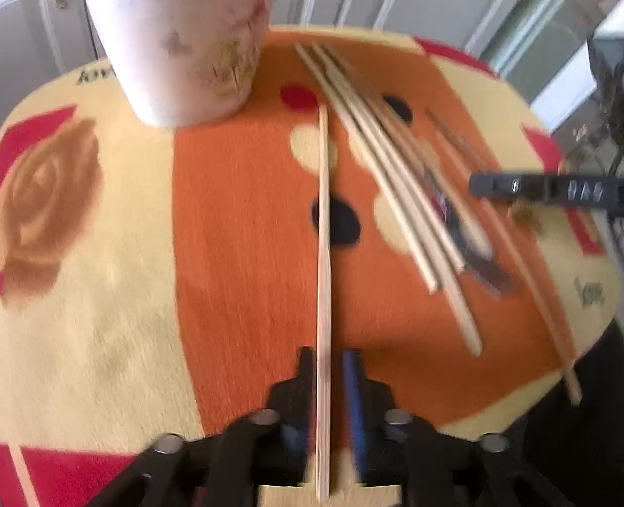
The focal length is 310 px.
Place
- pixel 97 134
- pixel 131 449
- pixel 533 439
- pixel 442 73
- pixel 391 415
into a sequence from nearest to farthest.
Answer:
pixel 391 415
pixel 131 449
pixel 533 439
pixel 97 134
pixel 442 73

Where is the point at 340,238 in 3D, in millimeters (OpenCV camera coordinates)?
(16, -8, 172)

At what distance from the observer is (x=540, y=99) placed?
55.2 centimetres

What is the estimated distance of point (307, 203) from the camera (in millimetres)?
177

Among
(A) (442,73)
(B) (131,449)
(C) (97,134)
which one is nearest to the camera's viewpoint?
(B) (131,449)

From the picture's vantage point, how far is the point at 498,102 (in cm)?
28.9

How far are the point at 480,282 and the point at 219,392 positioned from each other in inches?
6.50

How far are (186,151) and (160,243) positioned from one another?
2.54 inches

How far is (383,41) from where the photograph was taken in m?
0.28

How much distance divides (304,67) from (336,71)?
0.03m

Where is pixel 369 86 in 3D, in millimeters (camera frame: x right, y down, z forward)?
(46, -142, 234)

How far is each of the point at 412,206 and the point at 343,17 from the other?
0.53m

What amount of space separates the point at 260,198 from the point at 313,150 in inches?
2.01

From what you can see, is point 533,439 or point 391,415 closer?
point 391,415

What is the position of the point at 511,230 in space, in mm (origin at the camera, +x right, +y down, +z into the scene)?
(153, -21, 205)

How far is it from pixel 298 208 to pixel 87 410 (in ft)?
0.52

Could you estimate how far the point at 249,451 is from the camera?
0.06 m

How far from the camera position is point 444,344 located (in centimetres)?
15.7

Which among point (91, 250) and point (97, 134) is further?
point (97, 134)

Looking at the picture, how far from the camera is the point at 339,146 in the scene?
0.20 metres

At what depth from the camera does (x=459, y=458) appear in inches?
2.29

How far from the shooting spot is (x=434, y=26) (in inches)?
21.15

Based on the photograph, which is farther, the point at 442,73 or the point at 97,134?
the point at 442,73
